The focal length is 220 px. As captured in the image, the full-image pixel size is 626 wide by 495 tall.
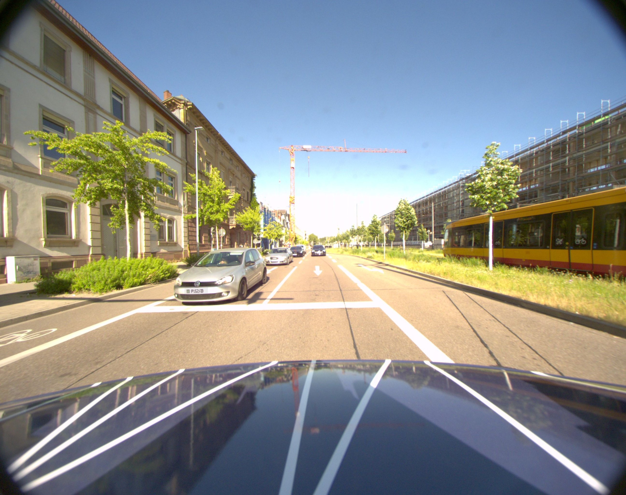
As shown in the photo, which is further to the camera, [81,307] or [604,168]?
[604,168]

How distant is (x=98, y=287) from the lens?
288 inches

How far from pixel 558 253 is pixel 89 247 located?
882 inches

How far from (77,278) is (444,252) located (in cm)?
2196

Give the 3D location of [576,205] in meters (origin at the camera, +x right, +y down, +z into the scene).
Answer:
(10.31, -1.74, 8.65)

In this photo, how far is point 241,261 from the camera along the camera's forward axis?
24.7 feet

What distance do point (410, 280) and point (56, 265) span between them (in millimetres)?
16225

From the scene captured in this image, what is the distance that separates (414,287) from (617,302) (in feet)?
13.6

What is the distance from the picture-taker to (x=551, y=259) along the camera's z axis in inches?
377

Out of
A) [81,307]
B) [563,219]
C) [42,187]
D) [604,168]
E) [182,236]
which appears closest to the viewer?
[81,307]

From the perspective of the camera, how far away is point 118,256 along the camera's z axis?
1400 cm

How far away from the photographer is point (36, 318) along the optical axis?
5088 mm

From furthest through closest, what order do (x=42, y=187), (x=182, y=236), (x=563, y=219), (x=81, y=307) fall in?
(x=182, y=236)
(x=42, y=187)
(x=563, y=219)
(x=81, y=307)

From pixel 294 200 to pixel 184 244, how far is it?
124ft

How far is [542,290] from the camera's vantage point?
19.1 ft

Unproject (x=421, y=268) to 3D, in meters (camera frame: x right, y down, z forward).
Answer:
(5.31, 0.93, 10.88)

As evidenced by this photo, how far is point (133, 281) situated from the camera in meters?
8.34

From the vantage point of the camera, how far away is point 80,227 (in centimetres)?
1136

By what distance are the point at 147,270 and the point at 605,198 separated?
17.5 meters

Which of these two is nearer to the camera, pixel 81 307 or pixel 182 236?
pixel 81 307

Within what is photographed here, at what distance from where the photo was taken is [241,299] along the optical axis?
608cm

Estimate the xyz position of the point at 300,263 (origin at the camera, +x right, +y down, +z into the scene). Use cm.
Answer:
(-123, 117, 1970)

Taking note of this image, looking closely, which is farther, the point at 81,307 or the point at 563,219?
the point at 563,219
